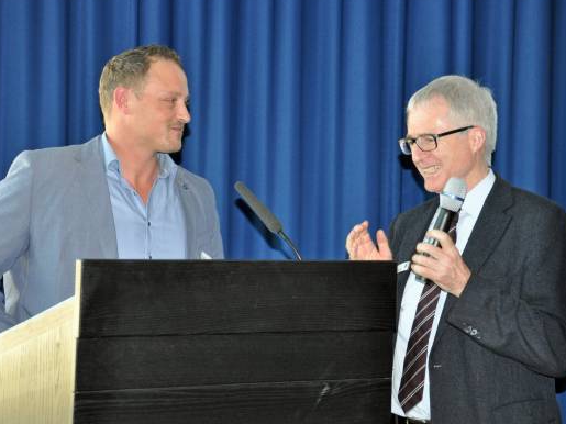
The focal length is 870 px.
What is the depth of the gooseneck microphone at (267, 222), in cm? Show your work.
Opposite edges: (236, 181), (302, 260)
Real size parallel to the image plane ≈ 26.8 cm
Size in the image = √((302 − 236)² + (260 − 181)²) = 103 px
Distance from the camera = focal length × real size ÷ size in the image = 870 × 26.8 ÷ 103 = 226.4 cm
